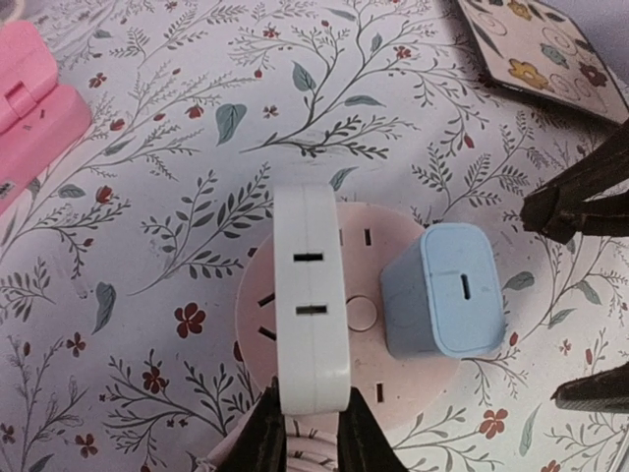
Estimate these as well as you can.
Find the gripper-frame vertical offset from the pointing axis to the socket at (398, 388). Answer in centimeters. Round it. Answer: The gripper should go 2 centimeters down.
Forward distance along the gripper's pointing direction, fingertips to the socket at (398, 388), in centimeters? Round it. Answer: That'd be 2 centimeters.
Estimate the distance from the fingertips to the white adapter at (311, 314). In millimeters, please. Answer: Looks like 39 millimeters.
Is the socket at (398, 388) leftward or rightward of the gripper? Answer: Right!
